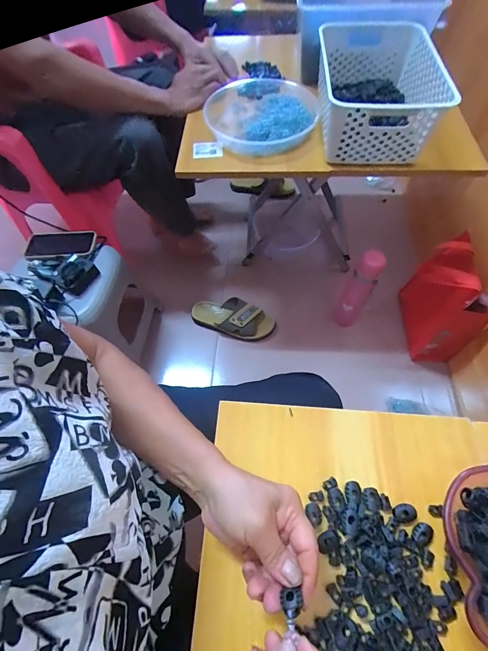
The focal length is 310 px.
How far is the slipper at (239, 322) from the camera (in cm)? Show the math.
Opposite edges: (195, 304), (272, 333)
Actual size parallel to the image plane ≈ 26.0 cm
Apparent size = √((272 − 195)² + (333 − 304)²) = 82 px
Depth = focal length × actual size / apparent size = 310 × 26.0 / 82 = 98.3 cm
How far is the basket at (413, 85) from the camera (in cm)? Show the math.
Opposite edges: (387, 21), (387, 164)
Actual size parallel to the image plane ≈ 26.7 cm
Apparent size = 164 − 21 = 143 px
Depth = focal length × actual size / apparent size = 310 × 26.7 / 143 = 57.9 cm
